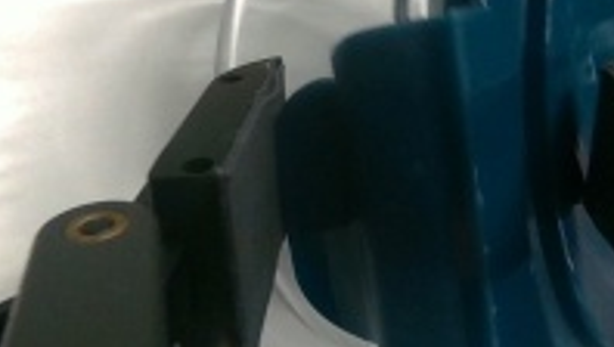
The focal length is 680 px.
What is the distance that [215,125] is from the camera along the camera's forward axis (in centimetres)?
9.4

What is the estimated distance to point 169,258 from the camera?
8.3cm

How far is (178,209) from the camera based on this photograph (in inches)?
3.26

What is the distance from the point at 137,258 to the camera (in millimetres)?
74

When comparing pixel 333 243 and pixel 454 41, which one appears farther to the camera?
pixel 333 243

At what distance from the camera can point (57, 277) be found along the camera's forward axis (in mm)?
73

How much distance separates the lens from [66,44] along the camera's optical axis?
363 millimetres

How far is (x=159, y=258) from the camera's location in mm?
75

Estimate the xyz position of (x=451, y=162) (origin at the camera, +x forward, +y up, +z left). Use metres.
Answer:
(0.089, 0.001, -0.019)

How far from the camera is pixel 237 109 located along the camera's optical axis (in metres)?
0.096

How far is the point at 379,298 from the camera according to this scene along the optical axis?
3.96 inches

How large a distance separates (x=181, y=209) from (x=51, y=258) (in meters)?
0.015

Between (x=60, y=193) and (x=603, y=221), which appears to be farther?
(x=60, y=193)

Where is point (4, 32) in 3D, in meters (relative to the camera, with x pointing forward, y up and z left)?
(0.343, 0.069, 0.144)

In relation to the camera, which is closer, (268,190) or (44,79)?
(268,190)

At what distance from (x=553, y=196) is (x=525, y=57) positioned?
2.5cm

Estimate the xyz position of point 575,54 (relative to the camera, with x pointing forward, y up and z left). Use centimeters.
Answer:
(11.7, 2.2, -4.9)

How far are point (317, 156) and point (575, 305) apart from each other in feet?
0.192

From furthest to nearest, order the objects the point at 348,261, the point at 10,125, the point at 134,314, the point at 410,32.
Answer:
the point at 10,125 > the point at 348,261 > the point at 410,32 > the point at 134,314

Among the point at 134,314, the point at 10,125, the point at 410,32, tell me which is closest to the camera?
the point at 134,314

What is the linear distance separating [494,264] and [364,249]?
20mm
